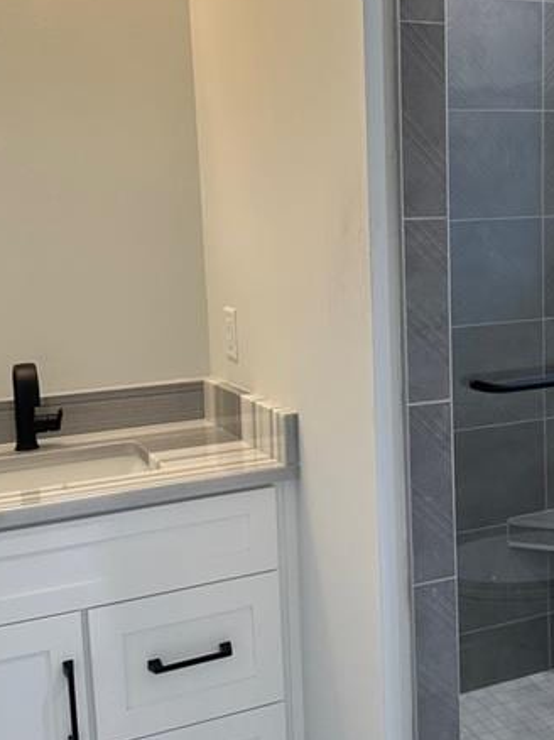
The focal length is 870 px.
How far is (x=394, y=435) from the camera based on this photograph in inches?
55.0

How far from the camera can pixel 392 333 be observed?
1.37 meters

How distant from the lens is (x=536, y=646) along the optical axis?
2.02 meters

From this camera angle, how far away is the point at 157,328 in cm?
224

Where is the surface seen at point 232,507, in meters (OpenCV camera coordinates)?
(-0.09, 0.27, 1.74)

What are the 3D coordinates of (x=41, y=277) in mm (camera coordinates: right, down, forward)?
(-563, -223, 2121)

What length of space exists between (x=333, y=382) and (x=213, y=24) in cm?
99

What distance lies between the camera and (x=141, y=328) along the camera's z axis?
223cm

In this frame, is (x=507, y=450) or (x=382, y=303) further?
(x=507, y=450)

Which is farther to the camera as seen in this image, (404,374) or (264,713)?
(264,713)

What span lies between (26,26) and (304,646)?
1525 mm

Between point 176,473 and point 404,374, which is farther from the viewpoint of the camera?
point 176,473

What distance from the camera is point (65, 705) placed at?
166cm

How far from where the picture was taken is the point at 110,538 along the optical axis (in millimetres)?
1660

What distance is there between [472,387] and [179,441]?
698 mm

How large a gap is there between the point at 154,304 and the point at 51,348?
0.27m

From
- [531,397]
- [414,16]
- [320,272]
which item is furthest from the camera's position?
[531,397]

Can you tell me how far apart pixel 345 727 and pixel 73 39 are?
1627 mm

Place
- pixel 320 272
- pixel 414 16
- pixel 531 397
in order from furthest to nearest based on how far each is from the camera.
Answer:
1. pixel 531 397
2. pixel 320 272
3. pixel 414 16

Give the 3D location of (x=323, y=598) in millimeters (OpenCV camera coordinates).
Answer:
(90, 435, 1685)

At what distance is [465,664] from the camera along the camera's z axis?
1830 mm

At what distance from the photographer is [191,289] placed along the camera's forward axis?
88.9 inches

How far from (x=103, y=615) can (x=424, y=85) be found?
1.11 metres
